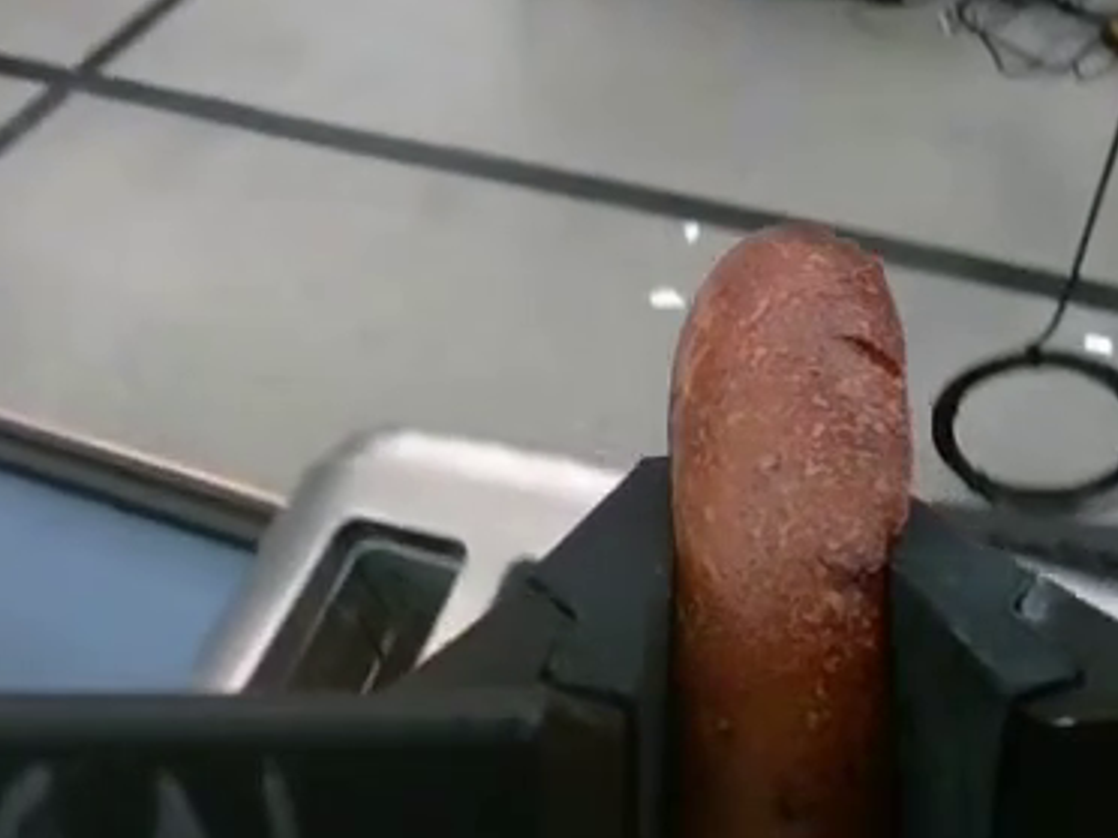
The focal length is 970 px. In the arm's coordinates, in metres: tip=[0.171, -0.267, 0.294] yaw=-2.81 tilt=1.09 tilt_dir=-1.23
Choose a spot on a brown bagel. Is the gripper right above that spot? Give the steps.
Brown bagel: at (785, 530)
Going straight down, the gripper lands at: (743, 487)
Error right in the image ≈ 0.002 m
Error up in the image ≈ -0.018 m
Image right, in the arm's axes = (cos(yaw), sin(yaw)) = (cos(-2.81), sin(-2.81)) = (-0.946, -0.326)
Image up, in the arm's axes = (-sin(yaw), cos(yaw)) = (0.326, -0.946)
Move = error right × image right + error up × image up = 0.002 × (-0.946, -0.326) + (-0.018) × (0.326, -0.946) = (-0.008, 0.016) m
New position = tip + move = (0.171, -0.267) + (-0.008, 0.016) = (0.163, -0.251) m
Length of the move = √((-0.008)² + 0.016²) = 0.018 m
Lined up (within 0.02 m)? 0.018 < 0.02, so yes
